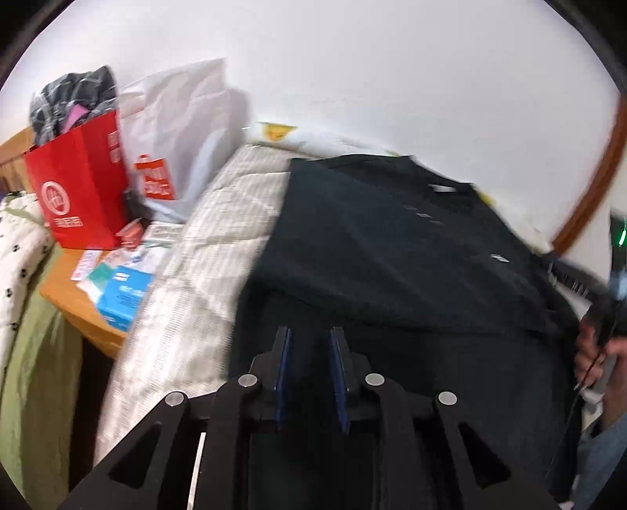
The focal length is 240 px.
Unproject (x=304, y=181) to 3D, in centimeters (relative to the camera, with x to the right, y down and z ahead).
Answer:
(-0.6, -11.4, 28.9)

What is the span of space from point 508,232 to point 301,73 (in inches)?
20.74

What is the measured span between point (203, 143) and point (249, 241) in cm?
25.4

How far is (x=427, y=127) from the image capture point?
373mm

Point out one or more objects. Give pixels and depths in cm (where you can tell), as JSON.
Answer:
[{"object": "red bag", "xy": [78, 188]}, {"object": "bed", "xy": [220, 220], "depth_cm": 24.7}, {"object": "white bag", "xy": [184, 130], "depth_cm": 30.4}, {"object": "black garment", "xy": [392, 255], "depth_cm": 23.7}]

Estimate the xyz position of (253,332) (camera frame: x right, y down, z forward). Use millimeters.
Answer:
(-39, 42, 161)

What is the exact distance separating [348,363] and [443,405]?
39 millimetres

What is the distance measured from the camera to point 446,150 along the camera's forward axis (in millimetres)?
400

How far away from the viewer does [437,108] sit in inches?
13.40

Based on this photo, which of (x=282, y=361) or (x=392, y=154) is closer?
(x=282, y=361)

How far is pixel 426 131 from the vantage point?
0.38m

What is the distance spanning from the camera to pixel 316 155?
390 millimetres

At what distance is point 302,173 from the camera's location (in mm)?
302

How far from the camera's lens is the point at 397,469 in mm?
41

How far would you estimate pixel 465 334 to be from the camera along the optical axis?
7.62 inches

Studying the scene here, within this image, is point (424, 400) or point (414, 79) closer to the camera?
point (424, 400)

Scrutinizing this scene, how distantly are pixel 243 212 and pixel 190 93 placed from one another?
24.1 cm

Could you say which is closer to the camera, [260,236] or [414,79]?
[260,236]
